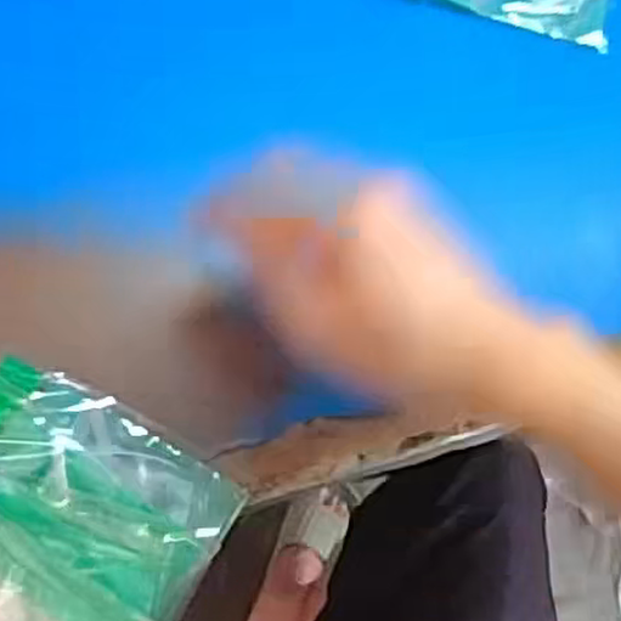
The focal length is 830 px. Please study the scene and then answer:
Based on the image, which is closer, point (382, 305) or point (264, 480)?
point (382, 305)

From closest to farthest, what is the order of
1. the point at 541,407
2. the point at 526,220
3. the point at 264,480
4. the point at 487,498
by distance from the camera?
the point at 541,407
the point at 264,480
the point at 487,498
the point at 526,220

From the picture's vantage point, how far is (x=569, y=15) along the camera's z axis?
20.40 inches

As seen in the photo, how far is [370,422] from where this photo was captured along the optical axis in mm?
415

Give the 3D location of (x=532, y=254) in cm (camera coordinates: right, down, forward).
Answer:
(19.5, -4.8, 75.9)

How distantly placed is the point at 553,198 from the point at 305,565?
51.7 cm

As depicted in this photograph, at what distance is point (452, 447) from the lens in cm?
43.1

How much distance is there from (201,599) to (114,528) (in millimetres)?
755

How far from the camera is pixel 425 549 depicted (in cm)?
62.8

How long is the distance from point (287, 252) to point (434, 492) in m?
0.398

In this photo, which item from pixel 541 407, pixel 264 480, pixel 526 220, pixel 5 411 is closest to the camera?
pixel 541 407

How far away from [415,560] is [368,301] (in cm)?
35.0

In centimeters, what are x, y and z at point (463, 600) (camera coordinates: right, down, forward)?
(10.9, 20.8, 59.9)

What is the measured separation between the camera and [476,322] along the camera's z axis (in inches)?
12.91

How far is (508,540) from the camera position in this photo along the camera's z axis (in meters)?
0.631

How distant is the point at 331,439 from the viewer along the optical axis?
16.17 inches

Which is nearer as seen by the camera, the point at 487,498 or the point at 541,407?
the point at 541,407

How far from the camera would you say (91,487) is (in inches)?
13.98

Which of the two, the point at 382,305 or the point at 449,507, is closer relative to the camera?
the point at 382,305

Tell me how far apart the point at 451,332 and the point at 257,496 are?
0.441 feet

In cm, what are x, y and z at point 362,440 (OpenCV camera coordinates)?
(2.6, 6.5, 41.6)

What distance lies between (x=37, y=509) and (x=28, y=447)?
0.100ft

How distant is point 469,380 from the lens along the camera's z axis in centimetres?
33.3
